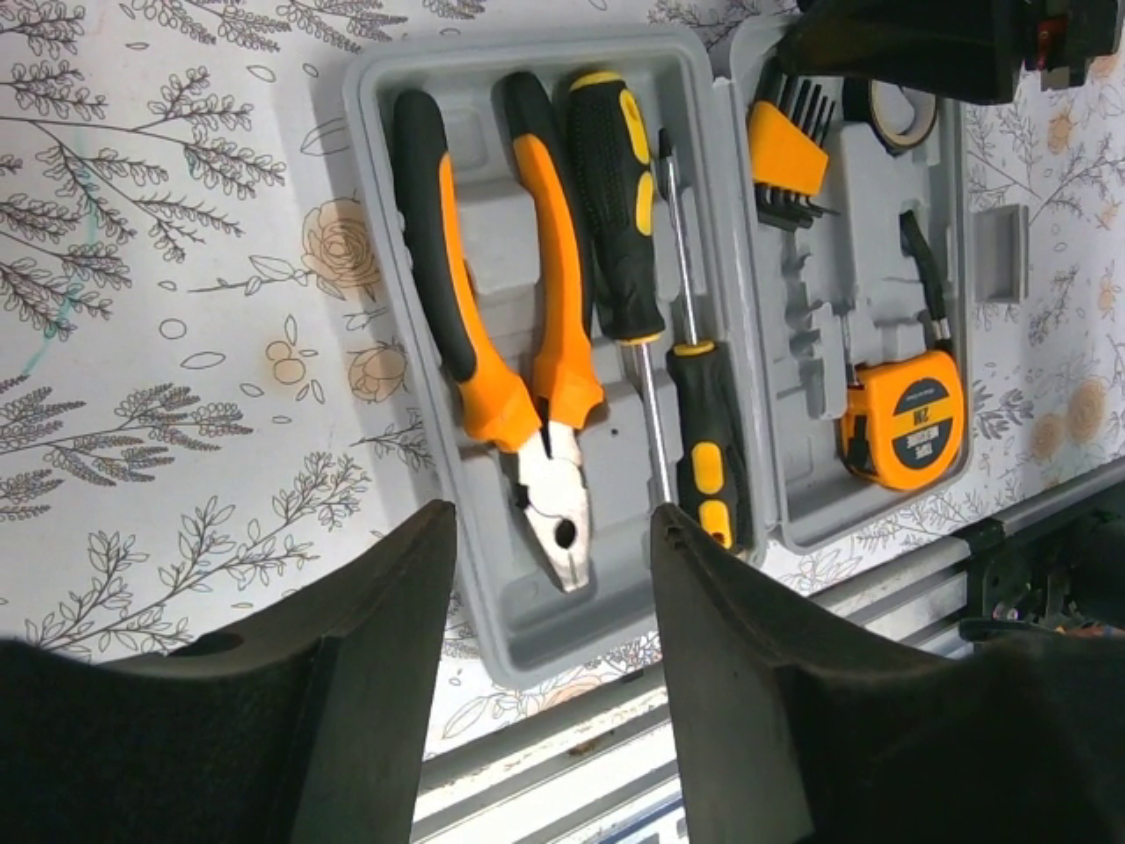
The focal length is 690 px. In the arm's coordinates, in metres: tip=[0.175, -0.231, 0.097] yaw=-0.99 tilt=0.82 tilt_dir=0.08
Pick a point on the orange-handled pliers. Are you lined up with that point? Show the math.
Orange-handled pliers: pixel (501, 414)
Where the gripper would land, going straight down: (450, 457)
Gap right in the image ≈ 0.015 m
Gap up in the image ≈ 0.013 m
Image right, in the arm's axes = (cos(yaw), sin(yaw)) = (cos(-0.99), sin(-0.99)) = (0.549, -0.836)
Image up, in the arm's axes = (-sin(yaw), cos(yaw)) = (0.836, 0.549)
Move = gap right × image right + gap up × image up = 0.015 × (0.549, -0.836) + 0.013 × (0.836, 0.549) = (0.019, -0.005) m
Goal = tip + move = (0.175, -0.231) + (0.019, -0.005) = (0.194, -0.236) m
Length of the move = √(0.019² + (-0.005)²) = 0.01965 m
Lined up (within 0.02 m)? 0.01965 < 0.02, so yes
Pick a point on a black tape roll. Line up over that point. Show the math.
Black tape roll: pixel (865, 106)
Where the gripper would land, going straight down: (450, 457)
Gap right in the image ≈ 0.172 m
Gap up in the image ≈ 0.124 m
Image right, in the arm's axes = (cos(yaw), sin(yaw)) = (cos(-0.99), sin(-0.99)) = (0.549, -0.836)
Image up, in the arm's axes = (-sin(yaw), cos(yaw)) = (0.836, 0.549)
Move = gap right × image right + gap up × image up = 0.172 × (0.549, -0.836) + 0.124 × (0.836, 0.549) = (0.198, -0.076) m
Goal = tip + move = (0.175, -0.231) + (0.198, -0.076) = (0.373, -0.307) m
Length of the move = √(0.198² + (-0.076)²) = 0.212 m
Lined up before the move (within 0.02 m)? 0.212 ≥ 0.02, so no
